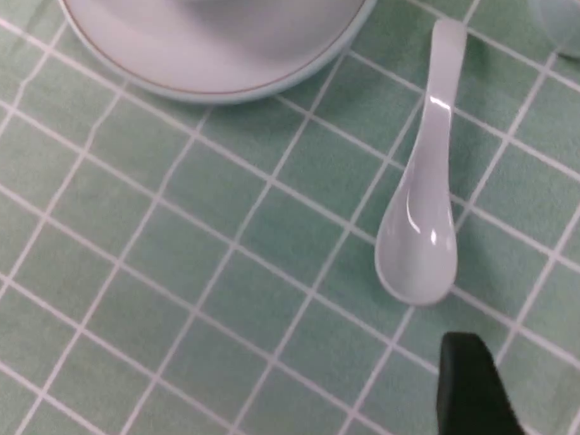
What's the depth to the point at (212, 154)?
0.314 m
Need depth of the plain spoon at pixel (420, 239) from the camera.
0.280 m
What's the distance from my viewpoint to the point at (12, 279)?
0.325 m
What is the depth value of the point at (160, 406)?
0.306 m
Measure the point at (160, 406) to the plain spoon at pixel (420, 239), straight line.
0.160 m
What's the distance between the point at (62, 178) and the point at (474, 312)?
0.231 m
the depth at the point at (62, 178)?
0.326 m
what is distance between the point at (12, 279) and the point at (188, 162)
0.114 m
